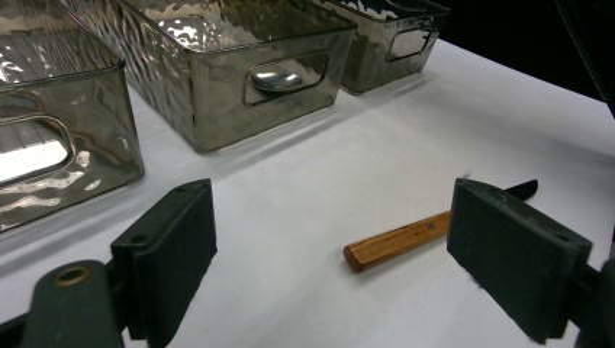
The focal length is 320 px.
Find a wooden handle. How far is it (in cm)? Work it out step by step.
Pixel: (383, 247)
Endpoints: (396, 230), (404, 253)
Size in the image = √((404 - 396)² + (253 - 230)²) = 24 px
Real size ≈ 1.4 cm
Distance = focal length × real size / size in the image = 320 × 1.4 / 24 = 18.7 cm
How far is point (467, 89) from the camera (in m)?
0.400
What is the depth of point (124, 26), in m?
0.231
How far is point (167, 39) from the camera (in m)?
0.190
